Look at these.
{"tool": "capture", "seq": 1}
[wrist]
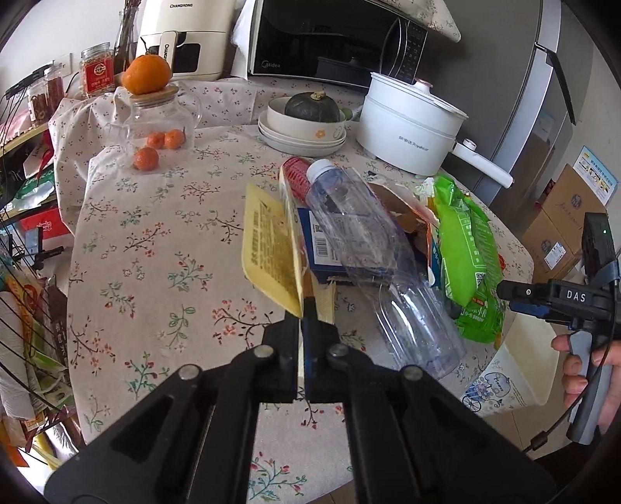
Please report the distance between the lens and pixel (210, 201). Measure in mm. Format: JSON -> {"result_mm": 294}
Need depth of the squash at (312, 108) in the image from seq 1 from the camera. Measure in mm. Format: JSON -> {"result_mm": 355}
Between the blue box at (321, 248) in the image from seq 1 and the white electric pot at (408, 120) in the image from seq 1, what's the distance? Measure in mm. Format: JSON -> {"result_mm": 323}
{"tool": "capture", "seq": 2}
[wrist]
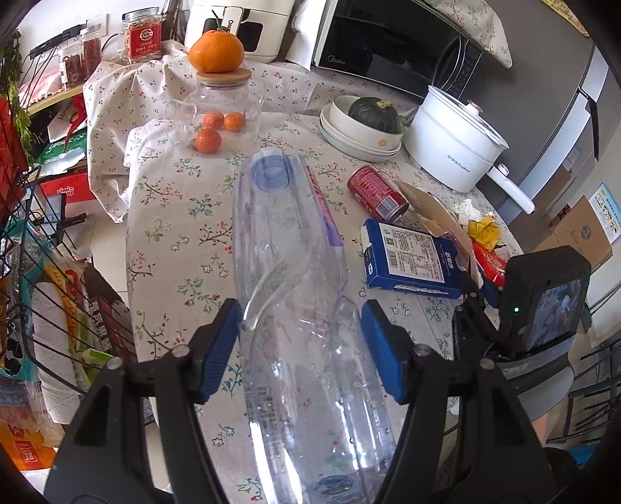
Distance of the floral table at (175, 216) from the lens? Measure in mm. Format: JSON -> {"result_mm": 258}
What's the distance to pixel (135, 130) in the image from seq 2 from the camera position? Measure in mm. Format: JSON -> {"result_mm": 351}
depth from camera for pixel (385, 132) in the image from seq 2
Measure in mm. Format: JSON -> {"result_mm": 364}
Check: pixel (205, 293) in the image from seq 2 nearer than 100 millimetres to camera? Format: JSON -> {"result": false}
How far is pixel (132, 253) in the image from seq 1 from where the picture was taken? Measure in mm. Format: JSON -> {"result_mm": 216}
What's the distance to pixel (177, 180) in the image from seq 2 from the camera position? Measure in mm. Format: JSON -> {"result_mm": 291}
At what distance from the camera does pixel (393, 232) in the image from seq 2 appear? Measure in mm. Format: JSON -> {"result_mm": 296}
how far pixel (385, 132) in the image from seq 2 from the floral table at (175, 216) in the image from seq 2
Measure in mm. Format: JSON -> {"result_mm": 356}
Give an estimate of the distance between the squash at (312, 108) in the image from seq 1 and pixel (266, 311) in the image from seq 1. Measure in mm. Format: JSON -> {"result_mm": 328}
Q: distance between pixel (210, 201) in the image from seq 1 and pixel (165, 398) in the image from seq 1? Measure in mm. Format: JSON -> {"result_mm": 272}
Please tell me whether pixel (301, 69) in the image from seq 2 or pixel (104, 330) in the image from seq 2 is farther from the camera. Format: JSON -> {"result": "pixel (301, 69) in the image from seq 2"}
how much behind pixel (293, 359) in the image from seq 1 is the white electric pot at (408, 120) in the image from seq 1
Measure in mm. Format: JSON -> {"result_mm": 290}
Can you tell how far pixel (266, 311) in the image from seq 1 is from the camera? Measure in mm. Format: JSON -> {"result_mm": 208}
